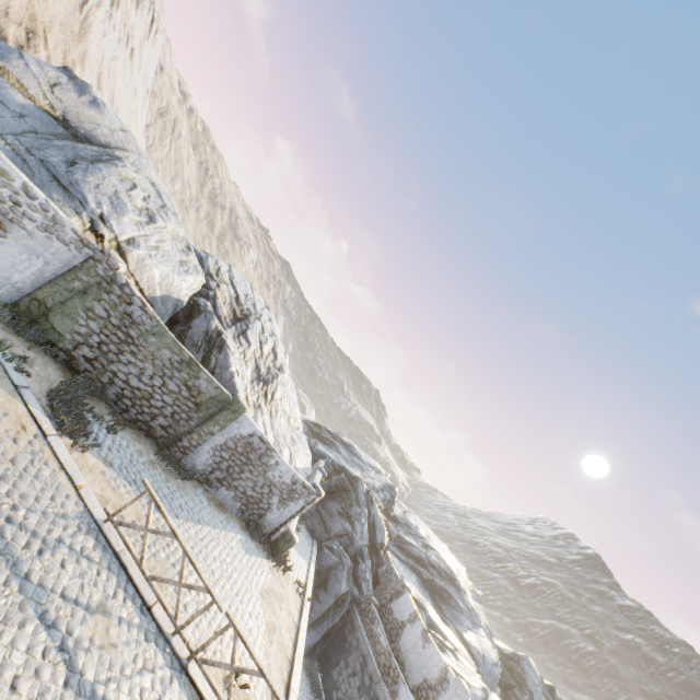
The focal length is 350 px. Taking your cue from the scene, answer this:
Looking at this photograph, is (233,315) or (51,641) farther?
(233,315)

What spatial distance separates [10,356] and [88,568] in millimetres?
5678

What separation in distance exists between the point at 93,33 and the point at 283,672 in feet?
141

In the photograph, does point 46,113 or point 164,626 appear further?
point 46,113

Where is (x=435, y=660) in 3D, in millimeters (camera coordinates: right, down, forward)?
(4343, 15684, 17703)

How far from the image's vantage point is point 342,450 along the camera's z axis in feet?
112

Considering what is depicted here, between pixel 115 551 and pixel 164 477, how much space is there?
402 centimetres

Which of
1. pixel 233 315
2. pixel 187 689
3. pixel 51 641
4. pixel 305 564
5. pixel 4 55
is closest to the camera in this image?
pixel 51 641

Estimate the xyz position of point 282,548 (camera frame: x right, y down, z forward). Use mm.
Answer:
(-2935, 8663, 15273)

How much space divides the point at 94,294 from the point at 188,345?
4260 mm

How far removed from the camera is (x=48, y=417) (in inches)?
343

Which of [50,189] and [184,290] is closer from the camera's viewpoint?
[50,189]

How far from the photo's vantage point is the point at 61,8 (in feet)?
80.5

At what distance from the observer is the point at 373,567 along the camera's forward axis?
78.4ft

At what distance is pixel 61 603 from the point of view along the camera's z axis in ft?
19.9

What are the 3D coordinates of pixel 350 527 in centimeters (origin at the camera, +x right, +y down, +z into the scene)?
(4, 1187, 2338)

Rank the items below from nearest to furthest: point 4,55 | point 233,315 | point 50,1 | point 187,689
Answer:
point 187,689 → point 4,55 → point 233,315 → point 50,1

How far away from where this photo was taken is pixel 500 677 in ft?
103

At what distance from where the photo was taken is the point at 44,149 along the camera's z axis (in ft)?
34.9

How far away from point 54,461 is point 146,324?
475cm

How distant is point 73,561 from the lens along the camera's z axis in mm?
6773

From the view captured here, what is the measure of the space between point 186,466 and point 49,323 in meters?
6.51

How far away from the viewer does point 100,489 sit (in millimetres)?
8641
